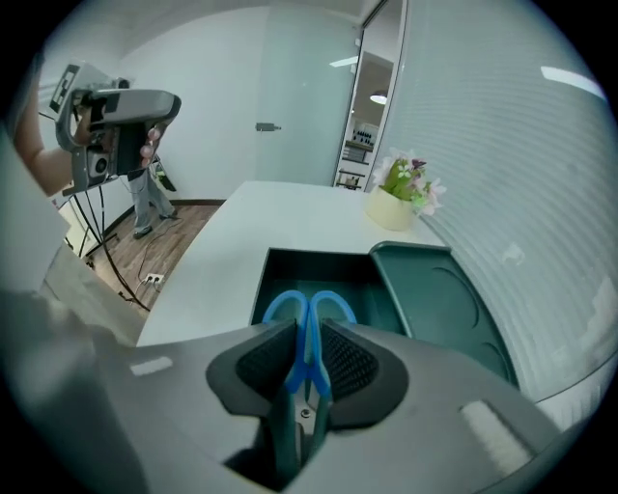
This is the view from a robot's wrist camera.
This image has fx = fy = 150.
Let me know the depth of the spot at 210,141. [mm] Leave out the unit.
1233
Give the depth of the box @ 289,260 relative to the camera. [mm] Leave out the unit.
184
